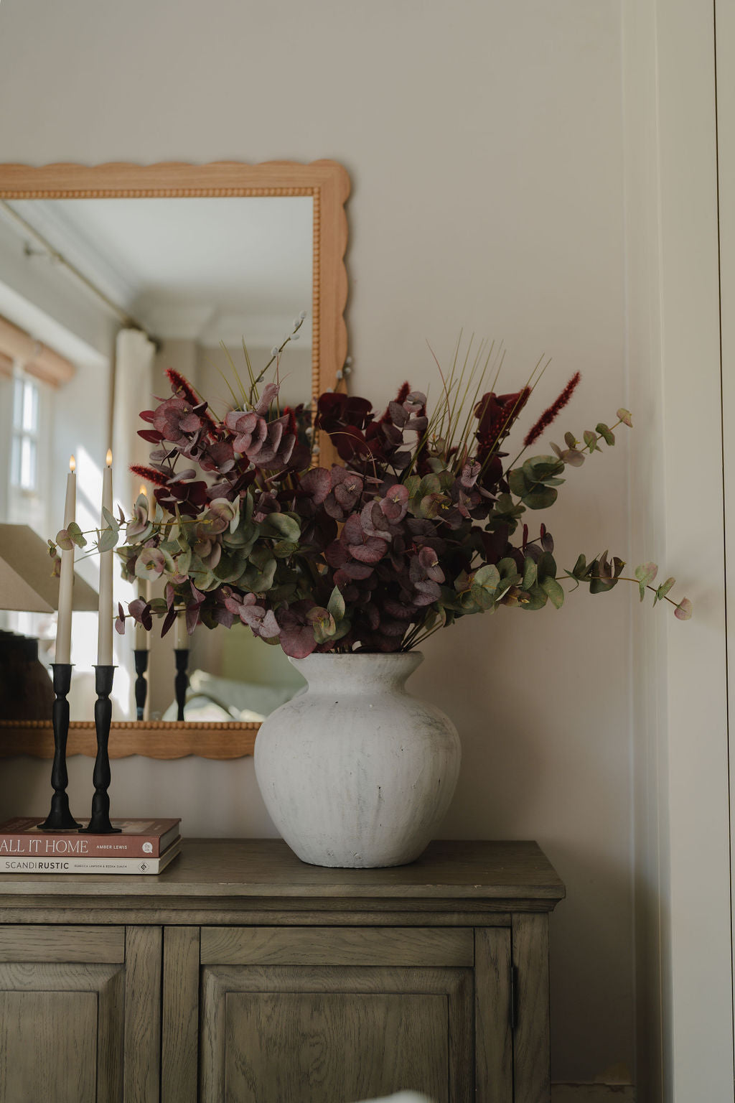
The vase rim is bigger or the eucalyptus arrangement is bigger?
The eucalyptus arrangement

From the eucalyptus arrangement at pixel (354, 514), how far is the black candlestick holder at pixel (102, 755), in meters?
0.50 m

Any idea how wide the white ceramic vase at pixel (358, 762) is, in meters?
0.27 m

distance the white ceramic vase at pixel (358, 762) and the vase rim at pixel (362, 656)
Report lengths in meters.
0.14 m

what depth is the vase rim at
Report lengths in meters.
1.62 m

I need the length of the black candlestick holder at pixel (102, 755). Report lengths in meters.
0.23 m

